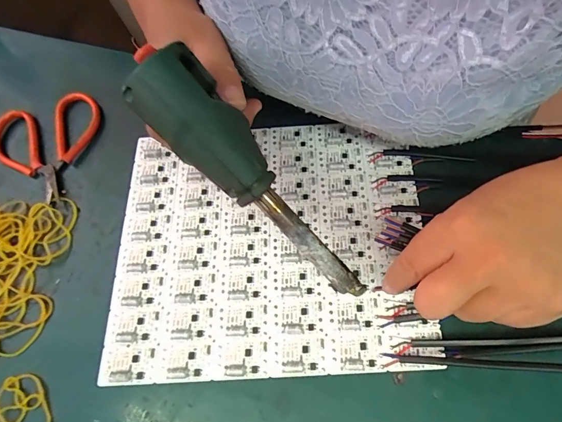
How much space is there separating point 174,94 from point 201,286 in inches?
5.92

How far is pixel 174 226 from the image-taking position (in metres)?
0.307

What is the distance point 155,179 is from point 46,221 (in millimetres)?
93

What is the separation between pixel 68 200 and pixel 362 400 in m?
0.282

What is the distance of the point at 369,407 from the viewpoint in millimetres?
234

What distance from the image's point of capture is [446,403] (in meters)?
0.228

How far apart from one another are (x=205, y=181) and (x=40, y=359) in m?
0.179

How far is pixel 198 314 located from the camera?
27.5cm

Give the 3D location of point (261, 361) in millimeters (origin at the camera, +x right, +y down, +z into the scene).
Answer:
(-13, 104, 255)

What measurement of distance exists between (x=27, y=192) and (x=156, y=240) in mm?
128

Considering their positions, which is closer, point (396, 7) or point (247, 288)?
point (396, 7)

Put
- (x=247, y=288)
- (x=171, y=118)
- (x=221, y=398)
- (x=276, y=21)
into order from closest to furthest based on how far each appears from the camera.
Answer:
(x=171, y=118) < (x=276, y=21) < (x=221, y=398) < (x=247, y=288)

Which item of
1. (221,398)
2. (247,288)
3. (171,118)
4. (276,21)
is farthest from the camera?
(247,288)

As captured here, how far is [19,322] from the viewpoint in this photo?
28.8 centimetres

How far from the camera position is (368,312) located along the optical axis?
25.7cm

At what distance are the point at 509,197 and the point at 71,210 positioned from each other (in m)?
0.329

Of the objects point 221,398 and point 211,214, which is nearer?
point 221,398

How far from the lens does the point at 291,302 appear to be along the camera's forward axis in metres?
0.268

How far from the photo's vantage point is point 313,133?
12.68 inches

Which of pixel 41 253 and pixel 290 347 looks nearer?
pixel 290 347

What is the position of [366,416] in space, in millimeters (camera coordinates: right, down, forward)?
(56, 133, 232)

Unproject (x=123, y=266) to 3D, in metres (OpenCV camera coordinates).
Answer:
(-0.122, 0.044, 0.297)

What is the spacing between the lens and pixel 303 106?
0.871ft
